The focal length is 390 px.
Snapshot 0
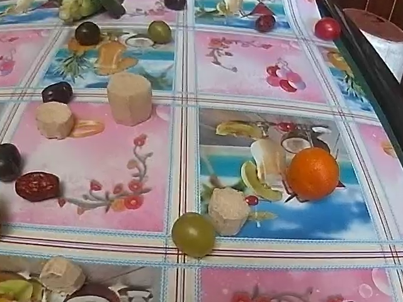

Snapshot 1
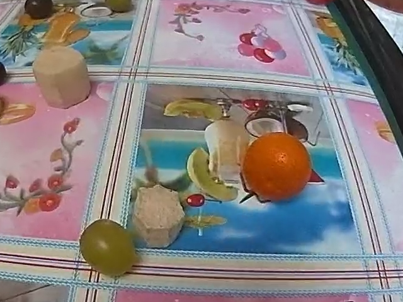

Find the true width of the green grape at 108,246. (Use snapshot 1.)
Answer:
0.027 m.
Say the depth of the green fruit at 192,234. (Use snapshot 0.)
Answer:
0.214 m.
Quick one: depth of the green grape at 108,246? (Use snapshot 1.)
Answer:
0.166 m.
